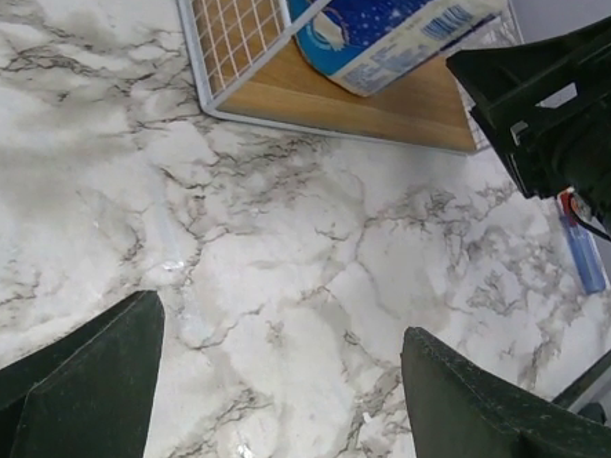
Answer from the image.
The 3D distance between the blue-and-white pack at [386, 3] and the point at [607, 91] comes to 138 millimetres.
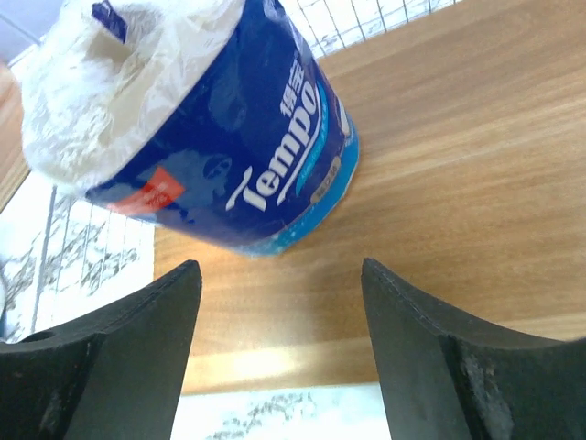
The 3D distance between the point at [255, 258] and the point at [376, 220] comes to 71 millimetres.
